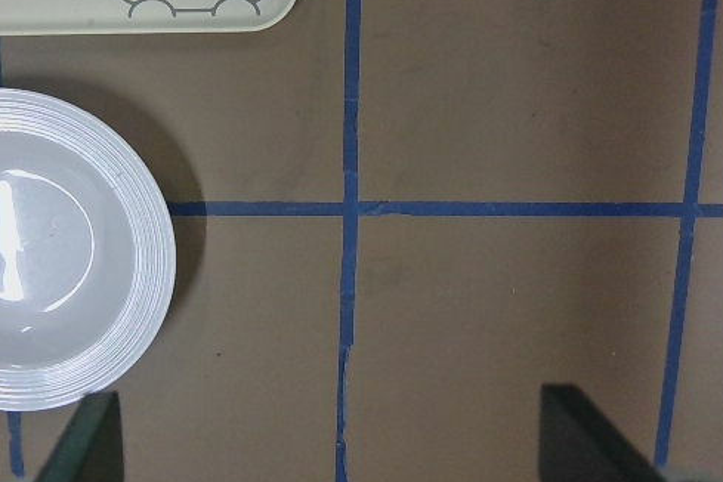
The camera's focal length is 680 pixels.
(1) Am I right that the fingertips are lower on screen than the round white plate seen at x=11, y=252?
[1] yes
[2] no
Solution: [1]
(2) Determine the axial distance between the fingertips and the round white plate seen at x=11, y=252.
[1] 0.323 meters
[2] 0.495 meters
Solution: [1]
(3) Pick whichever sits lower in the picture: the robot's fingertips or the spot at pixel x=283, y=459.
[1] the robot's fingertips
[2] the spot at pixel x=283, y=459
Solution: [2]
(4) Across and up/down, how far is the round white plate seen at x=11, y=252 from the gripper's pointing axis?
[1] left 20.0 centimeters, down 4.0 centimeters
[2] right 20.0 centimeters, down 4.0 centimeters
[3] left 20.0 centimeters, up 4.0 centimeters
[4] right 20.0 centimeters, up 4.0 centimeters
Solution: [1]
